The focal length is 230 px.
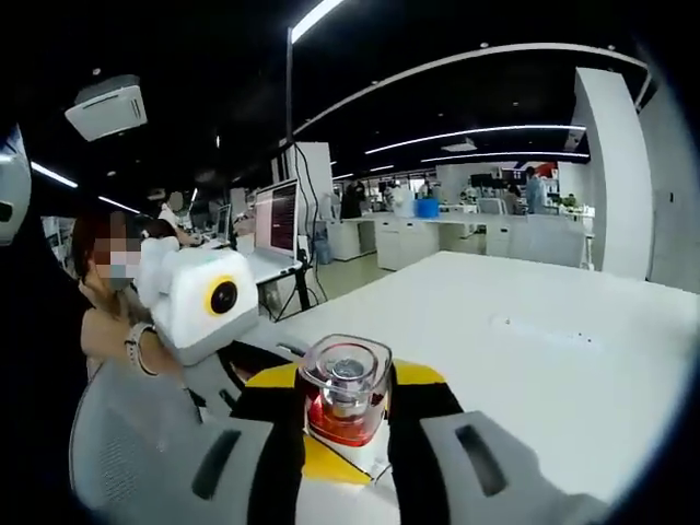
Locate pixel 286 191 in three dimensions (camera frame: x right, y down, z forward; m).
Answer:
(-0.181, -0.204, 0.635)

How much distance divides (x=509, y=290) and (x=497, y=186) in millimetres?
4279

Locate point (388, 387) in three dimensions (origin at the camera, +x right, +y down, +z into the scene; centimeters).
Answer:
(1.9, 5.9, 9.5)

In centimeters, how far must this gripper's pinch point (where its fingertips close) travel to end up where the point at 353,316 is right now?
46.6

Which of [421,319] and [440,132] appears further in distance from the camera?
[440,132]

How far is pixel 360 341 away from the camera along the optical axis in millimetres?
109

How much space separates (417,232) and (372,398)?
2724 mm

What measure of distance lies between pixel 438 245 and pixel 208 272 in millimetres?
2939

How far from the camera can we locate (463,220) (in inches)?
91.94

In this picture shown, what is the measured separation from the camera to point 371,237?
3814 millimetres

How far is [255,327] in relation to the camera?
165 millimetres

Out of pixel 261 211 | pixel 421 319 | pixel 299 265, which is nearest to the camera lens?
pixel 421 319

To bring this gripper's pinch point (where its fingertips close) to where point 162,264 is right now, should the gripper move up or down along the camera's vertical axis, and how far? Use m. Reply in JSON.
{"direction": "up", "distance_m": 0.054}

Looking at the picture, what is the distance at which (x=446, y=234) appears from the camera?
3030mm

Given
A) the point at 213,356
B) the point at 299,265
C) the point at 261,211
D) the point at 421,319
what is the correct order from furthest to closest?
the point at 261,211 → the point at 299,265 → the point at 421,319 → the point at 213,356

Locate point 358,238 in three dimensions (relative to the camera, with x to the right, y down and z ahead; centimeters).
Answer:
(16.7, -38.1, 381.1)

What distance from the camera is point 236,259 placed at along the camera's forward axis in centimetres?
13.6

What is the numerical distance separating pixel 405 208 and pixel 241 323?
9.620 ft

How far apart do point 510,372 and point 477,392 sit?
7.9cm

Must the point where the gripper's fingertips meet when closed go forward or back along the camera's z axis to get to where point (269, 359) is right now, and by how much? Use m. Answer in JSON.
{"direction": "forward", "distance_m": 0.023}

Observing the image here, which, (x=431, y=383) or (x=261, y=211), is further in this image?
(x=261, y=211)

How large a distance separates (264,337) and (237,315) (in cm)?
2.9

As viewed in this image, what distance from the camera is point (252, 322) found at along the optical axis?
16.1 centimetres

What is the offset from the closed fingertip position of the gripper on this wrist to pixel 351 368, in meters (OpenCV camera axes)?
(-0.010, -0.007, -0.030)

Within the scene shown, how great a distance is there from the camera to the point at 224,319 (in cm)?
13.1

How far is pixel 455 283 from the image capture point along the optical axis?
27.43 inches

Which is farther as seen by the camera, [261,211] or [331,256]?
[331,256]
